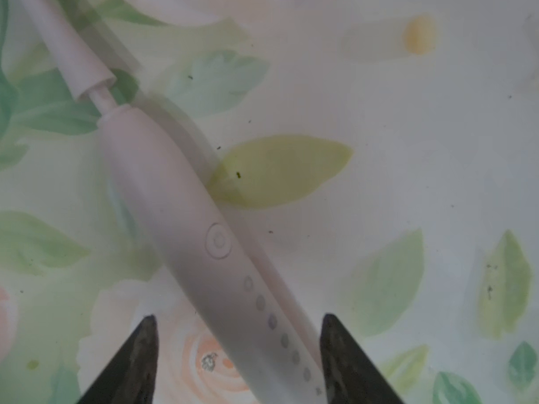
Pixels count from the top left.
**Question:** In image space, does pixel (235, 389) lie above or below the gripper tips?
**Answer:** Below

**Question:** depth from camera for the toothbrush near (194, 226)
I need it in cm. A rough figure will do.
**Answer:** About 9 cm

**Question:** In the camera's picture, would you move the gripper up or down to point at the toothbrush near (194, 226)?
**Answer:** Up

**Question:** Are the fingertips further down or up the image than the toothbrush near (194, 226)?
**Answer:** Down

